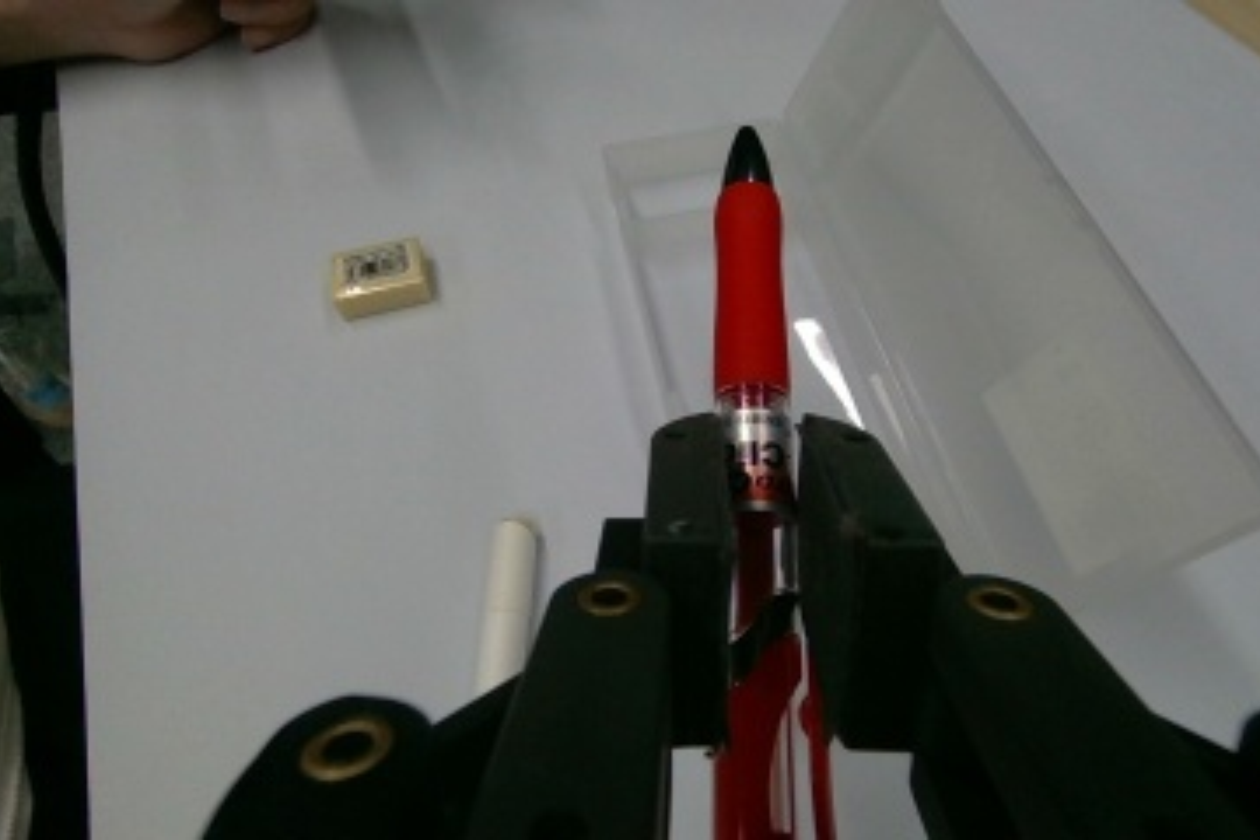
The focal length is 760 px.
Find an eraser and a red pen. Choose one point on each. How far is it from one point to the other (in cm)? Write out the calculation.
Eraser: at (379, 278), depth ≈ 26.9 cm
Red pen: at (750, 761), depth ≈ 8.2 cm
Gap in the image plane ≈ 14.4 cm
Depth gap = 26.9 - 8.2 = 18.7 cm
Total distance = √(gap in the image plane² + depth gap²) = √(14.4² + 18.7²) = 23.6 cm
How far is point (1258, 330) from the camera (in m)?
0.27
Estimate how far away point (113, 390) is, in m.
0.26
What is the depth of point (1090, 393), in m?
0.18
